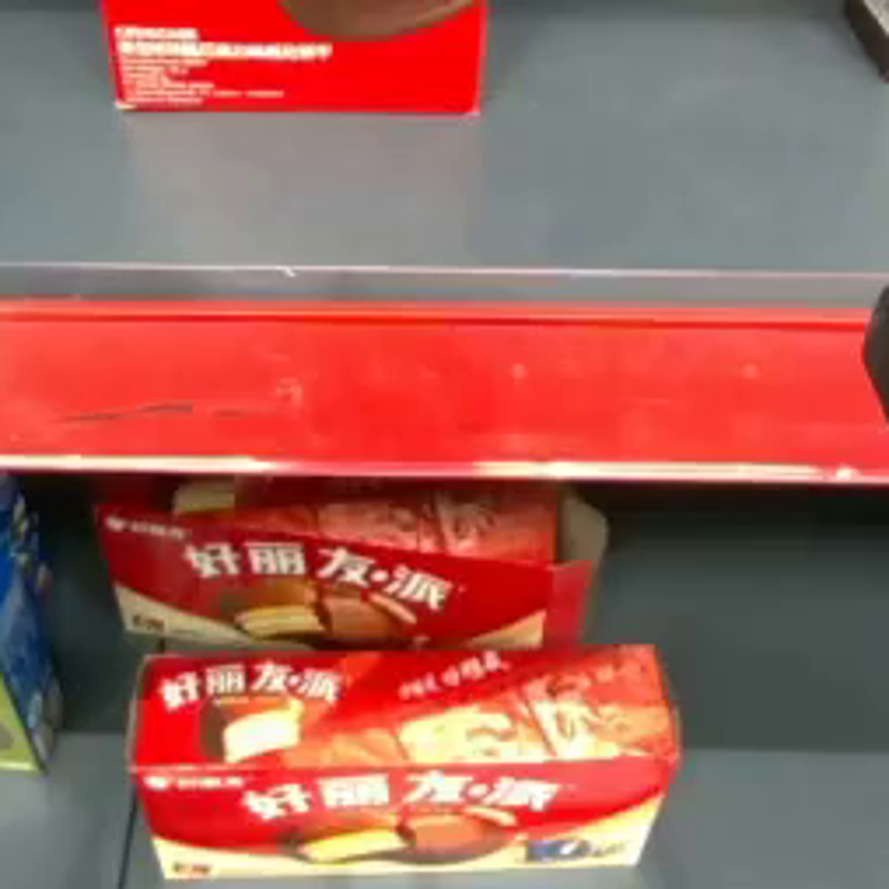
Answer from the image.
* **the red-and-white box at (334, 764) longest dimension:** 236 millimetres.
